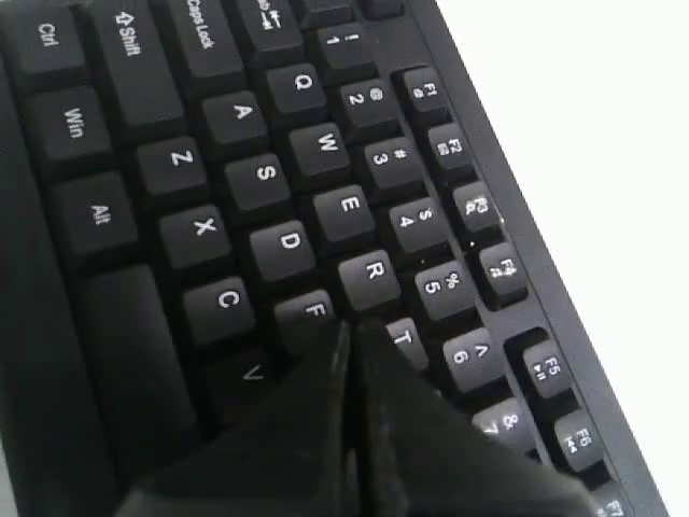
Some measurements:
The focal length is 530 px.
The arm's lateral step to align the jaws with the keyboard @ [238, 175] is twenty-eight millimetres left.
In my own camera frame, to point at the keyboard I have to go up.
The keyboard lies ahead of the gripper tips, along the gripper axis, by thirty-three millimetres.
